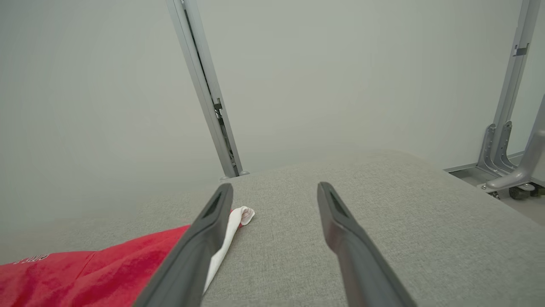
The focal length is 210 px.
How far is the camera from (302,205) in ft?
1.03

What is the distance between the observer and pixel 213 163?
28.92 inches

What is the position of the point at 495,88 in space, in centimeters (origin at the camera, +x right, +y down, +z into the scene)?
(77.4, -28.5, 69.2)

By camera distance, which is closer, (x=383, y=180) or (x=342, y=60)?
(x=383, y=180)

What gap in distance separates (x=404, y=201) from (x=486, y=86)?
29.68 inches

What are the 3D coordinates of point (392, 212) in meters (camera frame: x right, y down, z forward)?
(0.157, 0.054, 0.272)

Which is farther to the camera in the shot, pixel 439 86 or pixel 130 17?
pixel 439 86

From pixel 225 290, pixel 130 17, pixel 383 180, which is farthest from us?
pixel 130 17

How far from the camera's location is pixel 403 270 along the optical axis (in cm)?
20.1

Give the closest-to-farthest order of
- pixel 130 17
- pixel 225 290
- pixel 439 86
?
pixel 225 290 < pixel 130 17 < pixel 439 86

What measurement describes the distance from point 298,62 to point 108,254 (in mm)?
625

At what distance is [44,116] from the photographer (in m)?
0.61

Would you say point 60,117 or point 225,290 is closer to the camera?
point 225,290

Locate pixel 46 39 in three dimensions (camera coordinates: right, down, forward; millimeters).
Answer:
(-610, -353, 528)

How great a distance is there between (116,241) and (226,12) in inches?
23.30

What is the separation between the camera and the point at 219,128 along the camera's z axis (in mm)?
694

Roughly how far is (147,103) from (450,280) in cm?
75.9

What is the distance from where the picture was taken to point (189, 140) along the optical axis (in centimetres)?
69.0

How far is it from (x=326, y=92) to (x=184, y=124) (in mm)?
462

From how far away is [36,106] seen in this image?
1.957ft

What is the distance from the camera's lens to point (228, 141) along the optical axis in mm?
727

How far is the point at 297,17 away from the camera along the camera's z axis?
569mm

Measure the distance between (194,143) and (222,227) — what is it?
66.7 cm
